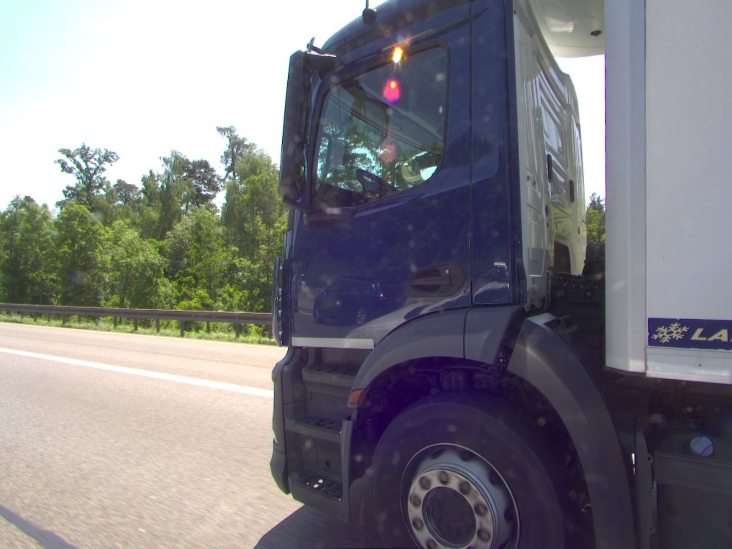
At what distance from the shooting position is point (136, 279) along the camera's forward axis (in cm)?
3154

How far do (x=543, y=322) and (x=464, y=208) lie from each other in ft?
1.98

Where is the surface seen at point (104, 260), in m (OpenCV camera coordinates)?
(-24.08, -1.23, 41.96)

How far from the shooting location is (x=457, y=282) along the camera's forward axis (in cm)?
202

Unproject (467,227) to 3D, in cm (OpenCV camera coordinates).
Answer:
(47, -21, 206)

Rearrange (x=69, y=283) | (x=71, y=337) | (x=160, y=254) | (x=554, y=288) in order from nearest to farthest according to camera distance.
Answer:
1. (x=554, y=288)
2. (x=71, y=337)
3. (x=160, y=254)
4. (x=69, y=283)

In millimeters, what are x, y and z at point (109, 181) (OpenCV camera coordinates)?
(-34761, -12054, 61843)

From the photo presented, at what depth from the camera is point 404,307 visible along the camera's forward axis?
2242 mm

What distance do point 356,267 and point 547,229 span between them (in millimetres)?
979

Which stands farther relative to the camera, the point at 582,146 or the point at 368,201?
the point at 582,146

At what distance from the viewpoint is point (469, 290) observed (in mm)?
2018

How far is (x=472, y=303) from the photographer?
2.03 metres

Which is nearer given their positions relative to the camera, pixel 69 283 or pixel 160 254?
pixel 160 254

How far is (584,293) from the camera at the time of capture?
2465 mm

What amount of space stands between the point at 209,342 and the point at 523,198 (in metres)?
11.9

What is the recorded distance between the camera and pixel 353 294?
2395 millimetres

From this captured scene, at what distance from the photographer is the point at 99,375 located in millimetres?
7721

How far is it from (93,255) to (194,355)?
117 feet

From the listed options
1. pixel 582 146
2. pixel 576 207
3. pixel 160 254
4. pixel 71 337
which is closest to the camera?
pixel 576 207

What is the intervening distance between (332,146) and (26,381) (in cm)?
742

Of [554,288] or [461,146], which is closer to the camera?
[554,288]

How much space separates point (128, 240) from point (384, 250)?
33.8 m

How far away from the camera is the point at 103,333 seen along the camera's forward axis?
14.9 m
